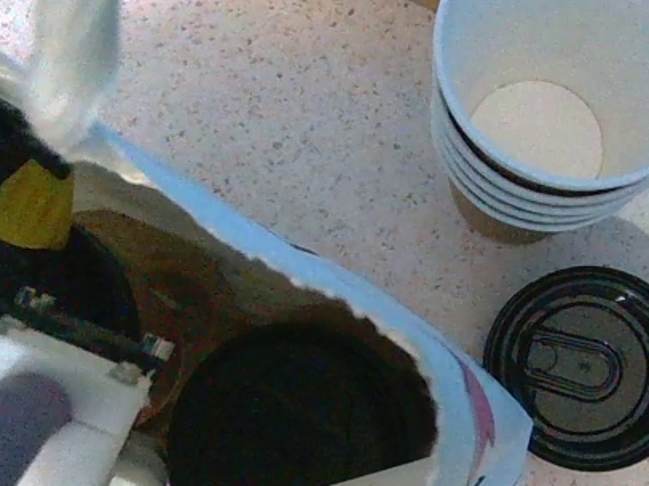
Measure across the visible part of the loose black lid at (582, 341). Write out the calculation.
Physical size: about 8.9 cm
Endpoints: (546, 276), (647, 457)
Size in the image = sqrt((647 - 546)^2 + (457 - 276)^2) = 207 px
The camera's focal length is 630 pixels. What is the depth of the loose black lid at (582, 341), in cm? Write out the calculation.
Distance from the camera = focal length * physical size / size in the image = 630 * 8.9 / 207 = 27.1 cm
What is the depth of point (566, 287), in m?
0.28
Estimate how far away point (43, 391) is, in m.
0.09
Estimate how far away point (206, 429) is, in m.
0.20
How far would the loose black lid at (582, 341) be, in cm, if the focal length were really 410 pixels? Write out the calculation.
Distance from the camera = focal length * physical size / size in the image = 410 * 8.9 / 207 = 17.6 cm
